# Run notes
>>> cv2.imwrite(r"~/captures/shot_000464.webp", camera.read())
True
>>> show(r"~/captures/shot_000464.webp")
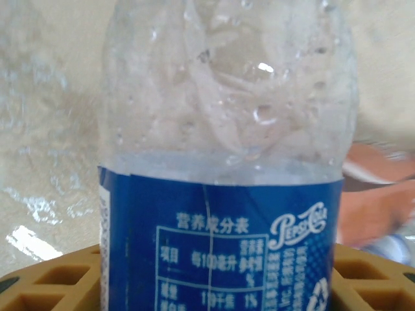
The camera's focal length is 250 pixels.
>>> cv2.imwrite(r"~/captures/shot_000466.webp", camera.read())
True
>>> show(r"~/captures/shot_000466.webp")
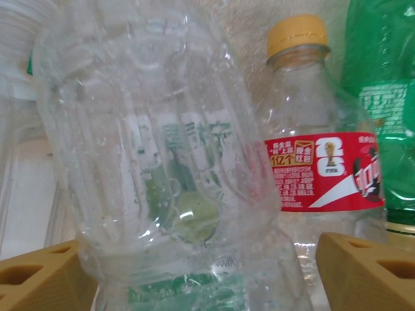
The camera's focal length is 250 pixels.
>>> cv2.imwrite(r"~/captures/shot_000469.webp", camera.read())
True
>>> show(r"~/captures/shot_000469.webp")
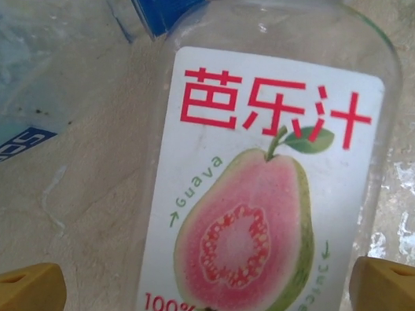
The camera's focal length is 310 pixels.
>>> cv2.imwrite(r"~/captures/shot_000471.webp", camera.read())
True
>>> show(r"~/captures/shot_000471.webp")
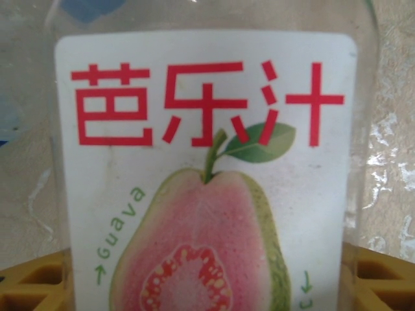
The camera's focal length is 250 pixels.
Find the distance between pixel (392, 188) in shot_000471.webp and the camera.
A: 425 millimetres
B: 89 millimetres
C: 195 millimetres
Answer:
B
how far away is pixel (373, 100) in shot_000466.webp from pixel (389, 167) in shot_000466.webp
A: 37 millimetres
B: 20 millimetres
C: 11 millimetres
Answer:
A
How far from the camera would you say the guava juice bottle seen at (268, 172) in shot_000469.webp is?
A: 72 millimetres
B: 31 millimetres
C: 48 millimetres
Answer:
A
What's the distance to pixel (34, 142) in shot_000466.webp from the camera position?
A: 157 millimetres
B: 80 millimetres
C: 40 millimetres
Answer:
A
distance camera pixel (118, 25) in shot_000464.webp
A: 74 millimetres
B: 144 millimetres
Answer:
B
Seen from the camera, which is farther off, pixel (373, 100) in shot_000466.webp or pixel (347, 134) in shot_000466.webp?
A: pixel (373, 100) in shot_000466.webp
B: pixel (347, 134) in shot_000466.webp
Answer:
A
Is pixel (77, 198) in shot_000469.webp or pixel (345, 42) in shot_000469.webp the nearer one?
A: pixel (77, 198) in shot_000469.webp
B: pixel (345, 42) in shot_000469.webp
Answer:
B
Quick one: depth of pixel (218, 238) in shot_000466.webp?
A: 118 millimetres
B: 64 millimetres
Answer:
A
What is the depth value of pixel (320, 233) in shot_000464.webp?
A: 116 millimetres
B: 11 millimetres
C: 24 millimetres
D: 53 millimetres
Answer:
D
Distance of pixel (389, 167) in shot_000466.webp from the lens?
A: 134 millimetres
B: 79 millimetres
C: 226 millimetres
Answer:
A
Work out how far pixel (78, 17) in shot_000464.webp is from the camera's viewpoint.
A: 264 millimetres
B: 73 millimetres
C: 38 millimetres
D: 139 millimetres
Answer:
D
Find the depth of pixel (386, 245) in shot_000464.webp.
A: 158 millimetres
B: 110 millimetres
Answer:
A
